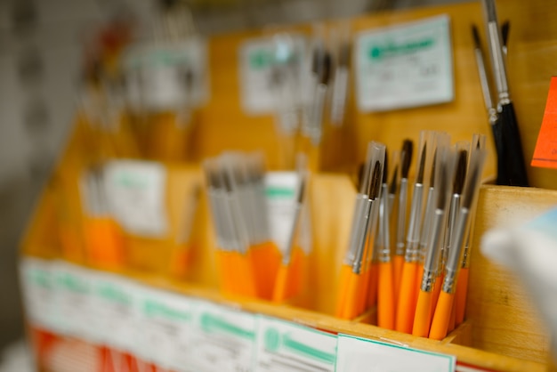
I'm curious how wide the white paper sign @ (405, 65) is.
6.9 centimetres
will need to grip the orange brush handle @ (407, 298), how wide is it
1.0 centimetres
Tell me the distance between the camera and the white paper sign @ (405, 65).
51.7 centimetres
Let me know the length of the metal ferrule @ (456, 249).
4.6 centimetres
